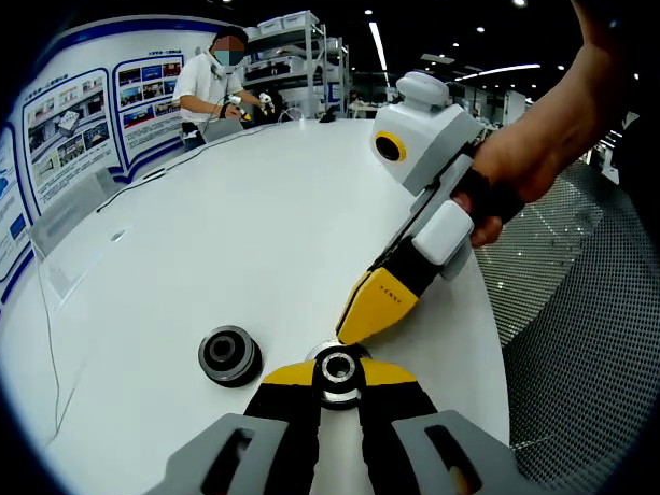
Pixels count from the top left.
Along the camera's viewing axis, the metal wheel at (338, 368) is 12 cm out.
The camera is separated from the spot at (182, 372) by 13 cm.
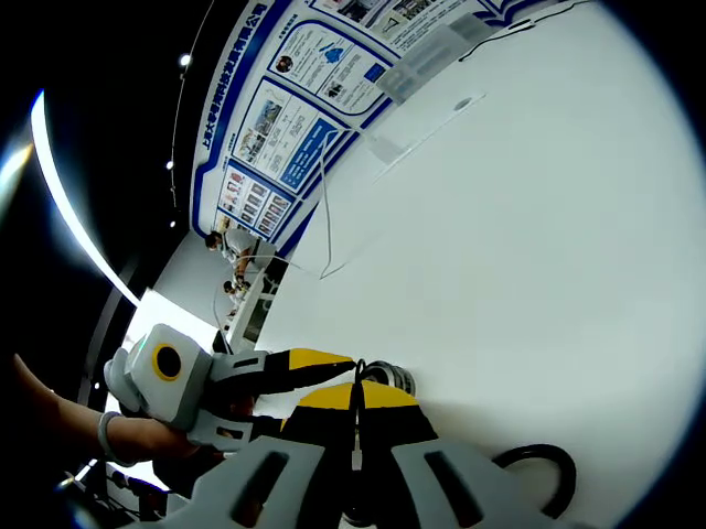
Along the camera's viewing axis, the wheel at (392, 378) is 13 cm out.
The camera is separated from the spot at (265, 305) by 203 cm.
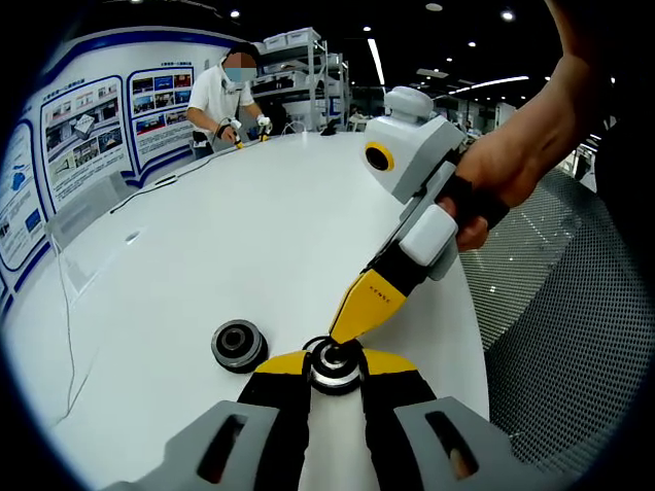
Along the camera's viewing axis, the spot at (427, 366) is 13 cm out.
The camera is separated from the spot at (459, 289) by 19 cm.
